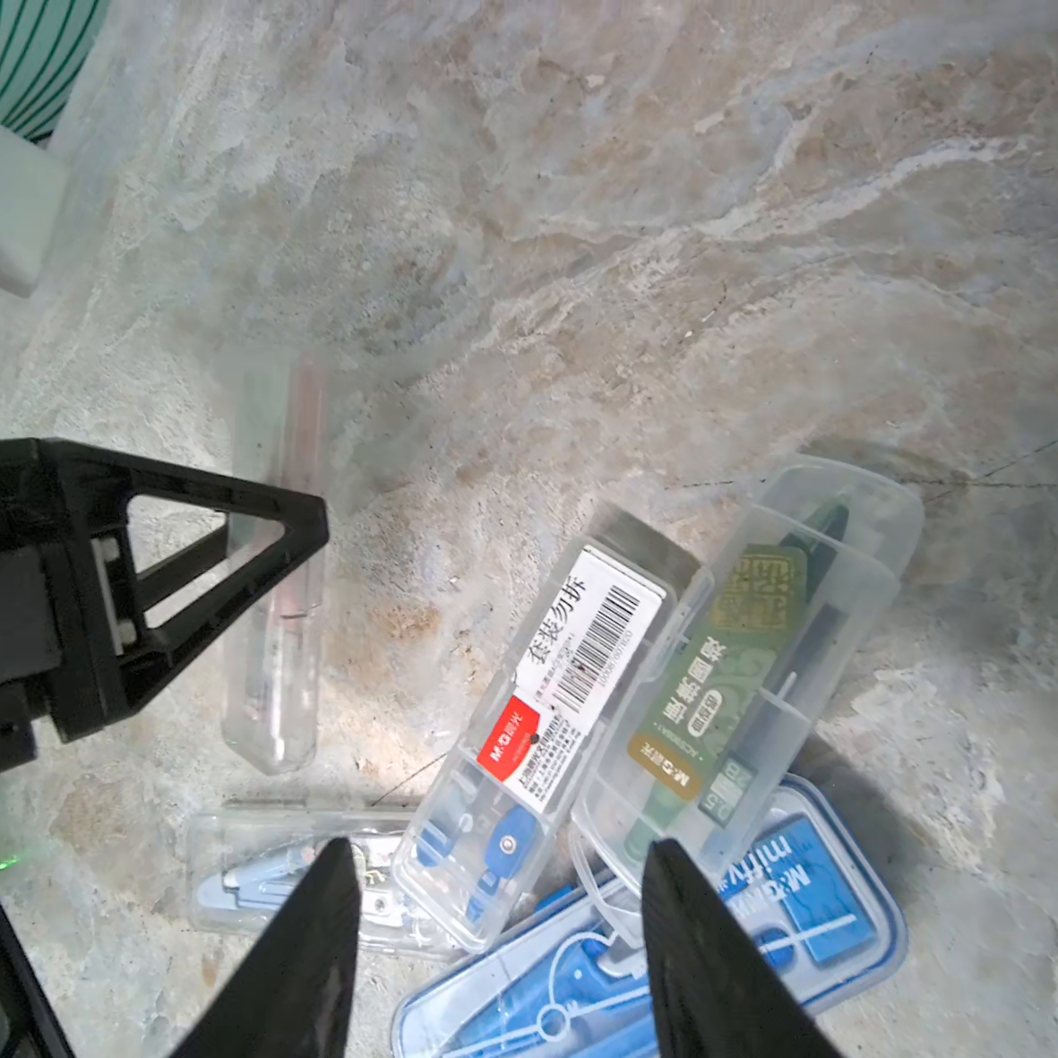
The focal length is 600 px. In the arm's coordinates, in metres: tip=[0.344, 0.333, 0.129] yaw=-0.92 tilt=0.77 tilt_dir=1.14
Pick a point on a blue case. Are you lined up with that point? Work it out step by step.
Blue case: pixel (542, 1005)
Going straight down, the gripper lands at: (618, 777)
Offset right in the picture ≈ -0.028 m
Offset up in the picture ≈ -0.065 m
Picture right, in the arm's axes = (cos(yaw), sin(yaw)) = (cos(-0.92), sin(-0.92)) = (0.606, -0.796)
Picture up, in the arm's axes = (-sin(yaw), cos(yaw)) = (0.796, 0.606)
Move = offset right × picture right + offset up × picture up = -0.028 × (0.606, -0.796) + (-0.065) × (0.796, 0.606) = (-0.069, -0.017) m
Goal = tip + move = (0.344, 0.333) + (-0.069, -0.017) = (0.275, 0.316) m
Length of the move = √((-0.069)² + (-0.017)²) = 0.071 m
Lined up (within 0.02 m)? 0.071 ≥ 0.02, so no
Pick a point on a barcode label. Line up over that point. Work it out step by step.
Barcode label: pixel (584, 643)
Going straight down, the gripper lands at: (618, 777)
Offset right in the picture ≈ -0.012 m
Offset up in the picture ≈ 0.037 m
Picture right, in the arm's axes = (cos(yaw), sin(yaw)) = (cos(-0.92), sin(-0.92)) = (0.606, -0.796)
Picture up, in the arm's axes = (-sin(yaw), cos(yaw)) = (0.796, 0.606)
Move = offset right × picture right + offset up × picture up = -0.012 × (0.606, -0.796) + 0.037 × (0.796, 0.606) = (0.022, 0.032) m
Goal = tip + move = (0.344, 0.333) + (0.022, 0.032) = (0.366, 0.365) m
Length of the move = √(0.022² + 0.032²) = 0.039 m
Already lined up (within 0.02 m)? 0.039 ≥ 0.02, so no
